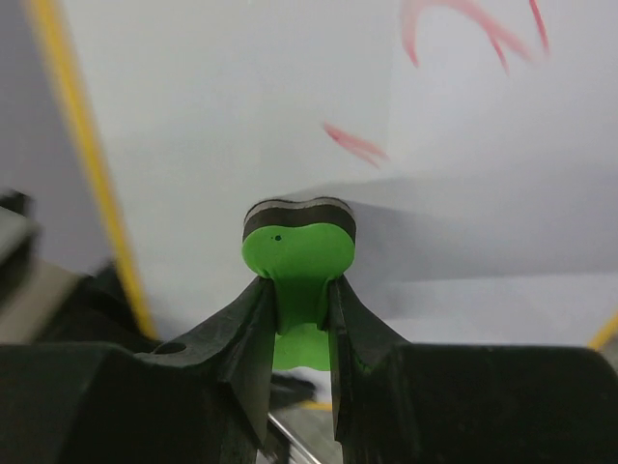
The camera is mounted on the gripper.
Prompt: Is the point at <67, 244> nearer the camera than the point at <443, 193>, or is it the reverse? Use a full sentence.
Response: Between the point at <443, 193> and the point at <67, 244>, the nearer to the camera turns out to be the point at <443, 193>.

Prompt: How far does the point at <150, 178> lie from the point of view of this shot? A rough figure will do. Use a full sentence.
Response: The camera depth at the point at <150, 178> is 128 mm.

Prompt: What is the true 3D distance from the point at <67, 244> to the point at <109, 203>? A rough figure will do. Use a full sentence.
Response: Going straight from the point at <67, 244> to the point at <109, 203> covers 503 mm.

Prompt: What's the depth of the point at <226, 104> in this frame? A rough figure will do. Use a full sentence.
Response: In camera coordinates, the point at <226, 104> has a depth of 114 mm.

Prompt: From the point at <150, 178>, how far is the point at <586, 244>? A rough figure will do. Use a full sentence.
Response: The real-world distance between the point at <150, 178> and the point at <586, 244> is approximately 161 mm.

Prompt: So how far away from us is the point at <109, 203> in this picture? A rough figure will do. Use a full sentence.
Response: The distance between the lens and the point at <109, 203> is 134 mm.

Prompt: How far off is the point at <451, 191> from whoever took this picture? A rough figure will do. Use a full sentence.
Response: In camera coordinates, the point at <451, 191> has a depth of 130 mm.

